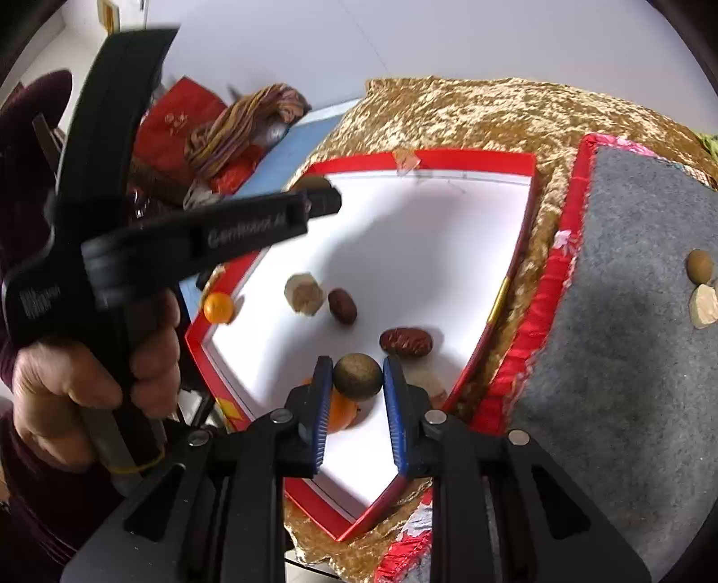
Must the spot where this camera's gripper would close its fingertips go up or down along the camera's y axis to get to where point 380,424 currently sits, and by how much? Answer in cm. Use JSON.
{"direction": "down", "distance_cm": 3.2}

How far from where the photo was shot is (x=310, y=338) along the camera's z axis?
7.83 inches

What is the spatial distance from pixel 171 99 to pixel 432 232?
807 mm

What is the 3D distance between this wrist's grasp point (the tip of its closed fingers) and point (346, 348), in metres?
0.049

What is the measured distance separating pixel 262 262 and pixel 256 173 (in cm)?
35.1

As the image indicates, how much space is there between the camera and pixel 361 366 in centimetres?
11.1

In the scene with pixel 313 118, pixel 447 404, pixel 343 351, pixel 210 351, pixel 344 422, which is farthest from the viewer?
pixel 313 118

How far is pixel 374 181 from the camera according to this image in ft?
0.868

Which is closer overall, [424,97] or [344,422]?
[344,422]

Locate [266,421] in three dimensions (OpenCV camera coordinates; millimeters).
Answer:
(-27, 37, 74)

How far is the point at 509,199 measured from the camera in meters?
0.171

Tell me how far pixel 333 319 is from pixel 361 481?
0.363ft

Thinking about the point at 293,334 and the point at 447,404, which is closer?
the point at 447,404

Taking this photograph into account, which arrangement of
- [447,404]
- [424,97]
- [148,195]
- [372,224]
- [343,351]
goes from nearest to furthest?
[447,404], [343,351], [372,224], [424,97], [148,195]

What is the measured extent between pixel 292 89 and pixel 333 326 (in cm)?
62.2

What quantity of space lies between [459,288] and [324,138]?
1.255ft

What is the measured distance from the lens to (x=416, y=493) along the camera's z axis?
104 millimetres

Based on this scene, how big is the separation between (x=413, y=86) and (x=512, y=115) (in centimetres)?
20.6

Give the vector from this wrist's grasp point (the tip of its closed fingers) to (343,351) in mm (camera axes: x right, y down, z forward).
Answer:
(-10, -1, 49)

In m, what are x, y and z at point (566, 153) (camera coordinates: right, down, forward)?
(0.169, -0.116, 0.153)

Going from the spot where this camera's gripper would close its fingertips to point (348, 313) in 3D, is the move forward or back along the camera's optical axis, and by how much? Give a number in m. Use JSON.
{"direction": "forward", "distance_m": 0.045}

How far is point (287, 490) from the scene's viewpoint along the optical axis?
0.378ft

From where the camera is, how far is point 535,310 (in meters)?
0.118

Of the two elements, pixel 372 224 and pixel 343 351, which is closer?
pixel 343 351

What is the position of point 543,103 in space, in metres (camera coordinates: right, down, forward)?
(0.195, -0.203, 0.185)

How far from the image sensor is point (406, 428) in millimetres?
73

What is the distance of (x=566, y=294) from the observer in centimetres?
11.4
